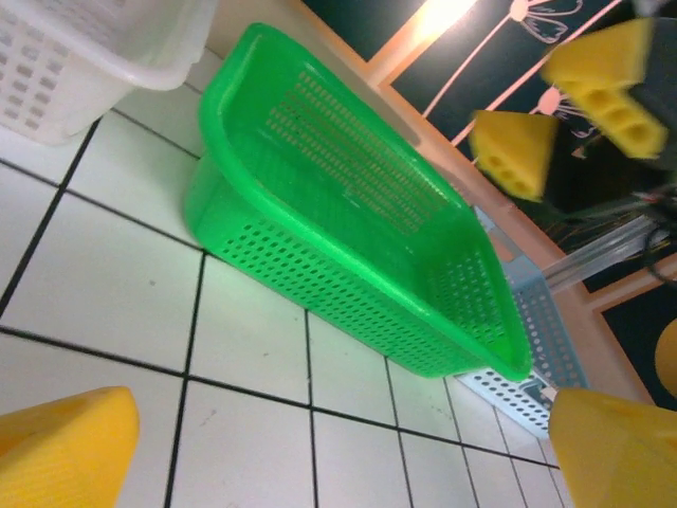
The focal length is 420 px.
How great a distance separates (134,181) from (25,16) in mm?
138

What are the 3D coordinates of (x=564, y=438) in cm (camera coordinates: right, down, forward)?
(4.9, 3.9, 8.9)

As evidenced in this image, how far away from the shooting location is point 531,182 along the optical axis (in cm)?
26.4

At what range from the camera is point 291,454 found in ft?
0.90

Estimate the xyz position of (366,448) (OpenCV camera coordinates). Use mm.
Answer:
(23, 150, 325)

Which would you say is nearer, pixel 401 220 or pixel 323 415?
pixel 323 415

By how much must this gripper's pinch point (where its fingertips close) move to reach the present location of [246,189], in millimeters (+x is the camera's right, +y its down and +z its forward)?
(-52, -71, 141)

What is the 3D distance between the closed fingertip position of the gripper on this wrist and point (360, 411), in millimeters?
266

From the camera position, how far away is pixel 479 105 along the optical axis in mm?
580

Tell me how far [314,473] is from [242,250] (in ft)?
0.53

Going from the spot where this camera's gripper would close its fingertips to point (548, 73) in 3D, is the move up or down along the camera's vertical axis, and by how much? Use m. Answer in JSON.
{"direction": "up", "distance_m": 0.120}

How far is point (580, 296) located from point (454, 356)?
0.62 meters

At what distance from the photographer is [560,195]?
267mm

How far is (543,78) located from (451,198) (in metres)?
0.21

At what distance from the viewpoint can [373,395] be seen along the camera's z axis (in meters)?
0.36

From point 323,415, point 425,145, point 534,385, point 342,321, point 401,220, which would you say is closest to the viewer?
point 323,415

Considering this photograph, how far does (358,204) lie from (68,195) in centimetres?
32.8

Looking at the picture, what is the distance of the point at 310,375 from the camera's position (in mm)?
326

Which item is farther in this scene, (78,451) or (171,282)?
(171,282)

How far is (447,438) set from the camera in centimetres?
40.9

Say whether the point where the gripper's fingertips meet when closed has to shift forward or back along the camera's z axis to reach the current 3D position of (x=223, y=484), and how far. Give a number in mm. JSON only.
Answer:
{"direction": "forward", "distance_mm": 139}

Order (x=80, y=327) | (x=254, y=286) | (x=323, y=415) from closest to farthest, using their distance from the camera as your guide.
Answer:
(x=80, y=327) < (x=323, y=415) < (x=254, y=286)

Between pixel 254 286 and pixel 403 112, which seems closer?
pixel 254 286

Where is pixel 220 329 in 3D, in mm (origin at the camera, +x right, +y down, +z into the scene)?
(-80, 51, 288)

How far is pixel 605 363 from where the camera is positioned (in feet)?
2.51

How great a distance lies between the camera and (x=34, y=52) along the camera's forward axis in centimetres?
19.8

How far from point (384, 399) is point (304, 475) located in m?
0.12
